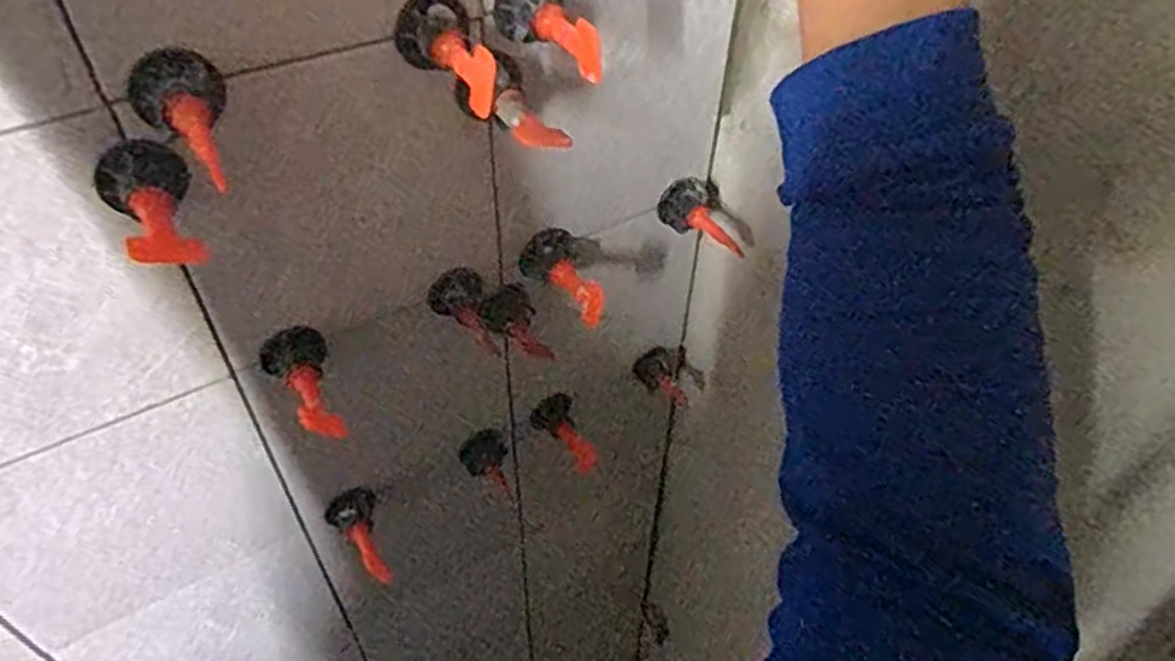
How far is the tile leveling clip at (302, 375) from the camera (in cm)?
39.0
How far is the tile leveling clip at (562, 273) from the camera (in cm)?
45.1
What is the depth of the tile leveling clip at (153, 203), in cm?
29.6
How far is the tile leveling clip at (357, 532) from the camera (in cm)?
50.5
